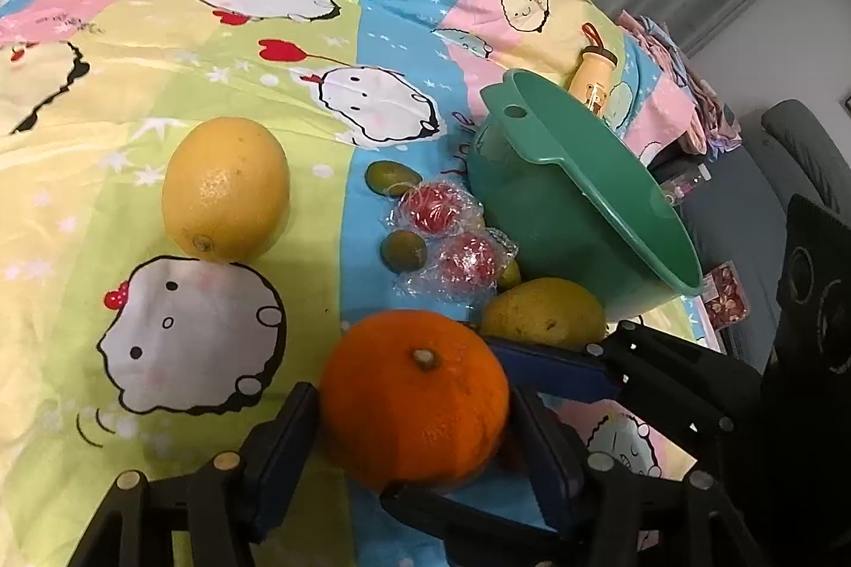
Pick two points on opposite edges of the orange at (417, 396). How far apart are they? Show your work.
Physical span ≈ 5.7 cm
Edges: (321, 410), (507, 384)
Span in the image = √((507 - 321)² + (410 - 384)²) = 188 px
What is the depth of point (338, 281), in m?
0.15
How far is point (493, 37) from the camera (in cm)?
43.5
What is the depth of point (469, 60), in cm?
38.6
